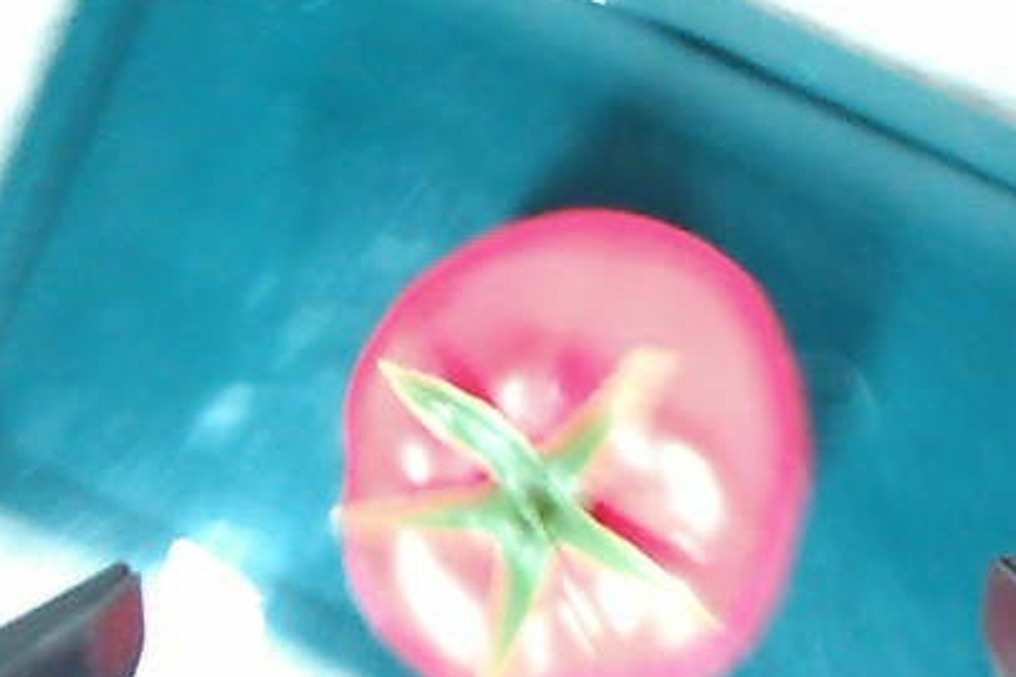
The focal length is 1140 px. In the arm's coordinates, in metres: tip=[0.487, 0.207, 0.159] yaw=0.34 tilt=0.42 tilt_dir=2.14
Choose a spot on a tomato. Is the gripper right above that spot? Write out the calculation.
Tomato: at (580, 435)
Spot straight below the gripper: (599, 535)
Offset right in the image ≈ -0.003 m
Offset up in the image ≈ 0.015 m
Image right, in the arm's axes = (cos(yaw), sin(yaw)) = (cos(0.34), sin(0.34)) = (0.943, 0.333)
Image up, in the arm's axes = (-sin(yaw), cos(yaw)) = (-0.333, 0.943)
Move = offset right × image right + offset up × image up = -0.003 × (0.943, 0.333) + 0.015 × (-0.333, 0.943) = (-0.008, 0.013) m
New position = tip + move = (0.487, 0.207) + (-0.008, 0.013) = (0.479, 0.220) m
Length of the move = √((-0.008)² + 0.013²) = 0.015 m
Lined up (within 0.02 m)? 0.015 < 0.02, so yes
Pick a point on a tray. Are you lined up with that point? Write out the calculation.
Tray: at (344, 56)
Spot straight below the gripper: (599, 535)
Offset right in the image ≈ -0.058 m
Offset up in the image ≈ 0.088 m
Image right, in the arm's axes = (cos(yaw), sin(yaw)) = (cos(0.34), sin(0.34)) = (0.943, 0.333)
Image up, in the arm's axes = (-sin(yaw), cos(yaw)) = (-0.333, 0.943)
Move = offset right × image right + offset up × image up = -0.058 × (0.943, 0.333) + 0.088 × (-0.333, 0.943) = (-0.084, 0.064) m
New position = tip + move = (0.487, 0.207) + (-0.084, 0.064) = (0.403, 0.271) m
Length of the move = √((-0.084)² + 0.064²) = 0.106 m
Lined up (within 0.02 m)? 0.106 ≥ 0.02, so no
